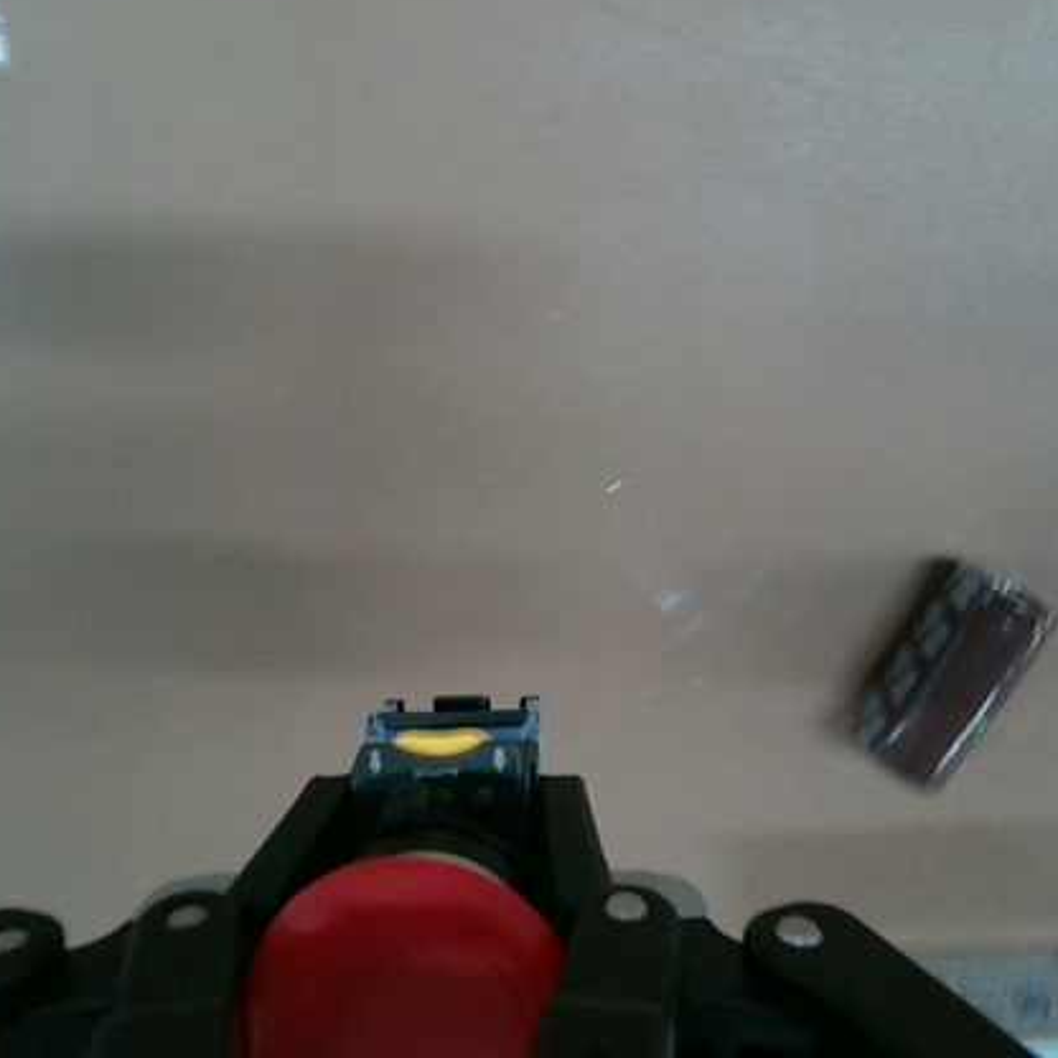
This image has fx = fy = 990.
Judging sizes from this photo as if everything were the same distance away, would you overestimate or underestimate the size of the dark cylinder at 949,672 relative to the red button at 405,962?
underestimate
If image x increased to the left instead, would the x of the dark cylinder at 949,672 minus the x of the red button at 405,962 be negative or positive?
negative
Which of the red button at 405,962 or the dark cylinder at 949,672 does not have the other one to its left, from the camera's view?
the red button
Dragging both straight at the camera, does the red button at 405,962 reach it after the dark cylinder at 949,672?
no
